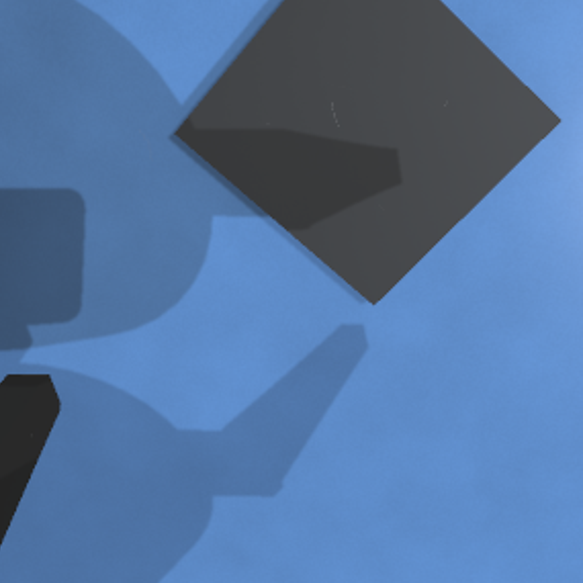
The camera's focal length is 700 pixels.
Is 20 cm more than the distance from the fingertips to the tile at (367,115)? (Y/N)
Y

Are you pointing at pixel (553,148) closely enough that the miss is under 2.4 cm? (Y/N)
N

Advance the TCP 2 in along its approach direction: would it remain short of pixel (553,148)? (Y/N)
Y

